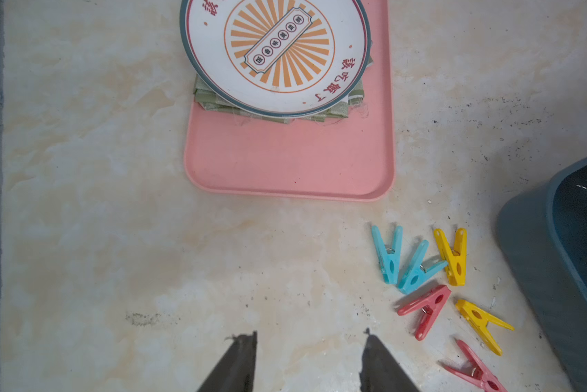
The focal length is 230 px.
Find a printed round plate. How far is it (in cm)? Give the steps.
Position in the image: (277, 49)
Opposite edges: (187, 54), (369, 54)
Size in the image = 369 − 187 = 182 px
Real size ≈ 18.6 cm
Distance = focal length × real size ÷ size in the image = 230 × 18.6 ÷ 182 = 23.5 cm
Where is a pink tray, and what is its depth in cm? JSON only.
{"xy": [332, 160], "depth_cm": 25.2}
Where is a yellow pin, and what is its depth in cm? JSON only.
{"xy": [477, 316], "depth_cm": 22.6}
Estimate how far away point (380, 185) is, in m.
0.250
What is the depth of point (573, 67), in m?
0.302
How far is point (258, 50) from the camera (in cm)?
25.3
